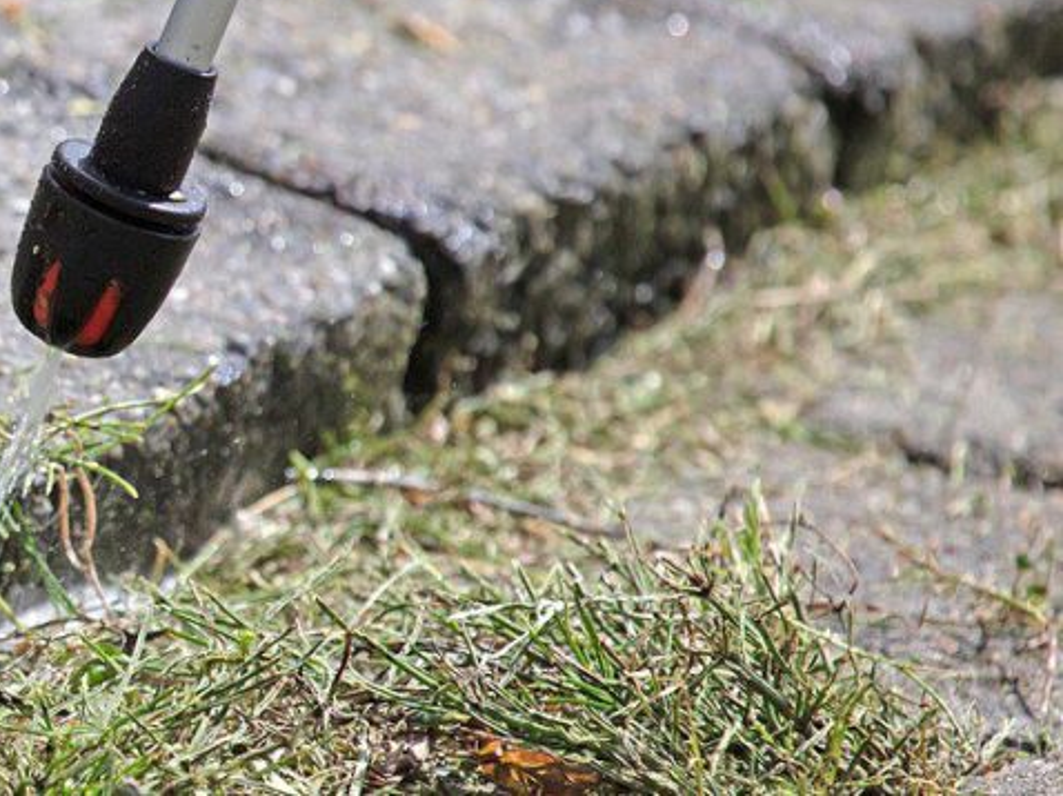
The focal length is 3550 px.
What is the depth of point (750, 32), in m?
0.828
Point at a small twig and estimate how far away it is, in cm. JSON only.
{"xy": [463, 496], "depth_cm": 67.6}
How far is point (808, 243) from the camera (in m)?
0.821
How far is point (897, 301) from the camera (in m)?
0.796
